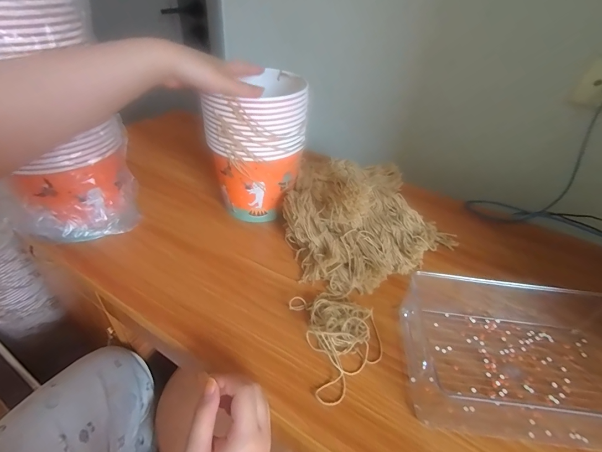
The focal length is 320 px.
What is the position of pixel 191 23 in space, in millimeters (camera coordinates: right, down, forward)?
(-377, -698, 1095)

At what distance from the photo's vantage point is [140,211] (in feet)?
1.838

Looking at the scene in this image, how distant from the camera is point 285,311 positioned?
0.430 meters

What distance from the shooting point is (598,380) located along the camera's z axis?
37.8 centimetres

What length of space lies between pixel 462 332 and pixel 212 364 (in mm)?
318

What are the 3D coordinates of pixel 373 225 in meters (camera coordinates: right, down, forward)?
(0.115, -0.001, 0.501)

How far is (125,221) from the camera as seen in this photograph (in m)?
0.533

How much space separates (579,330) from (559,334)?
0.140 feet

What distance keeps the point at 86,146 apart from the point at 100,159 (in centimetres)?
2.7

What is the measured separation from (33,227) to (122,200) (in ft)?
0.394

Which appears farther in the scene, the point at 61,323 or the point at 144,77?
the point at 61,323

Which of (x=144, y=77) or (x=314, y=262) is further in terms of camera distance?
(x=314, y=262)

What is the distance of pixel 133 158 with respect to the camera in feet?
2.258

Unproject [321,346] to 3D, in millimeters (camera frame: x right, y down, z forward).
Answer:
(25, 148, 390)

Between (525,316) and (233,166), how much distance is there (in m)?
0.472

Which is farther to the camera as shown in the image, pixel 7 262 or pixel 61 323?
pixel 61 323

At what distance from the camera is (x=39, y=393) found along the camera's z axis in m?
0.533

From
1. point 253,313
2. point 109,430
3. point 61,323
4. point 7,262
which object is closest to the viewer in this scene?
point 253,313

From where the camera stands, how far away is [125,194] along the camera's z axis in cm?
52.6

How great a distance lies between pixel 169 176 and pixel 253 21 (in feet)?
2.153

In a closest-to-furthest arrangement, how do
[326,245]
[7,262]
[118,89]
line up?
[118,89] < [326,245] < [7,262]

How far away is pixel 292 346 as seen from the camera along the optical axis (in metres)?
0.392

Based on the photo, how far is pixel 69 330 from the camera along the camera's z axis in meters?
0.886
